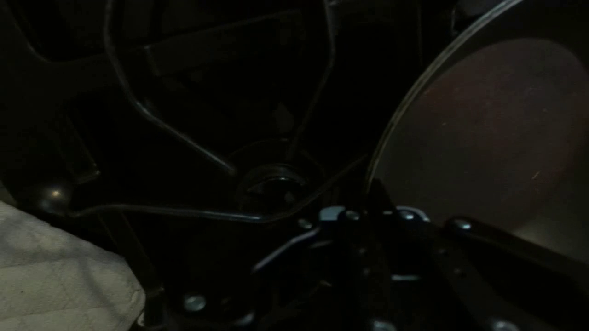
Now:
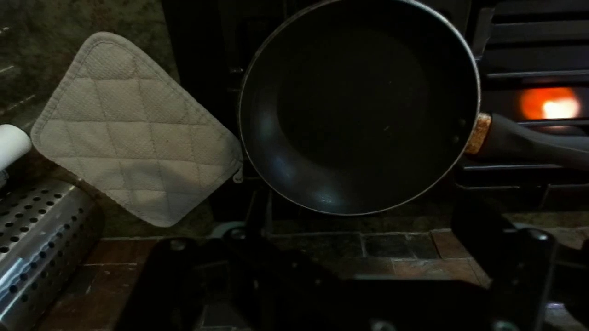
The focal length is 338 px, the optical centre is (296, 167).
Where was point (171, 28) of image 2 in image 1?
out of view
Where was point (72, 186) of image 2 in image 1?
out of view
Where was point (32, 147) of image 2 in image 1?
out of view
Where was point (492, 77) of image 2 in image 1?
hidden
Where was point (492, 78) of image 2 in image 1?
hidden
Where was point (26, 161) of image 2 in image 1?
out of view
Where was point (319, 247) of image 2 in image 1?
out of view
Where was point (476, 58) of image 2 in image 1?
hidden
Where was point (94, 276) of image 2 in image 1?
out of view
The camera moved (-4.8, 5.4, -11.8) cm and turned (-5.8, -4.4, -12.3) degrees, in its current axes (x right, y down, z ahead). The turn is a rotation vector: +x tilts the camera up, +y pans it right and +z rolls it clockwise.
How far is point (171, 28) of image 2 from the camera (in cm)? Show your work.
In image 1: out of view, so can't triangulate
Depth by eye ≈ 33.6 cm
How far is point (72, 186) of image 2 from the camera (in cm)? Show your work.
In image 1: out of view, so can't triangulate
Depth by eye ≈ 44.5 cm
